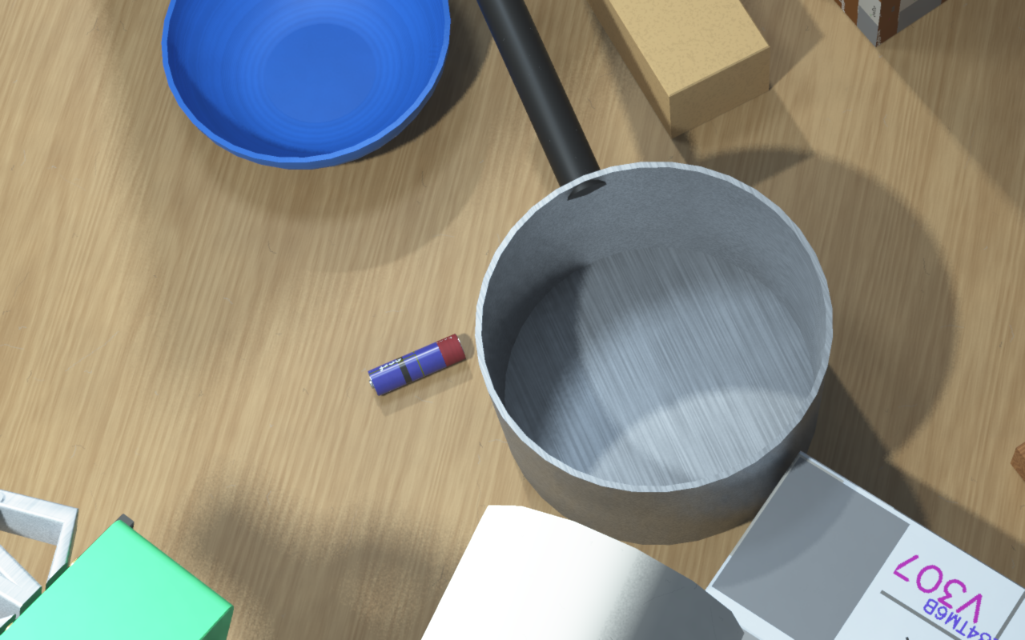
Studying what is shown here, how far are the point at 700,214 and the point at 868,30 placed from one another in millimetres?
161

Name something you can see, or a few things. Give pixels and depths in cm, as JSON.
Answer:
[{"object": "bowl", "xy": [303, 74], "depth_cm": 121.5}]

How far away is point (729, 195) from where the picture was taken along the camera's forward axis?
107.9 centimetres

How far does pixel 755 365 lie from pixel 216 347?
28.4cm

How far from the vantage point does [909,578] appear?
3.344 feet

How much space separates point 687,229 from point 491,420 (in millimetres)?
141

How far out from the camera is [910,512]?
1.093m

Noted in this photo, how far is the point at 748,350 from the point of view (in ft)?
3.705

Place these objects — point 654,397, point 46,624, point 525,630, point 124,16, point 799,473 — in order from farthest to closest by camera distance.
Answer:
point 124,16 → point 654,397 → point 799,473 → point 46,624 → point 525,630

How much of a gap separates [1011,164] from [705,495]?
274 millimetres

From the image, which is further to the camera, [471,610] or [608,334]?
[608,334]

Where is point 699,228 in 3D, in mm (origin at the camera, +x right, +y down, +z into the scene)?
(96, -47, 1127)

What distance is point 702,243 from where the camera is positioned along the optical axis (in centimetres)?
114.2

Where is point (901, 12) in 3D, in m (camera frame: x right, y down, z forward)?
(0.208, -0.165, 1.175)

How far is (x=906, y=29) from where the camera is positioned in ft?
3.923

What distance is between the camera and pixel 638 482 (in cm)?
110.8

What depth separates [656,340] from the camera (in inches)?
44.72

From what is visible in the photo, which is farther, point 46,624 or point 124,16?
point 124,16
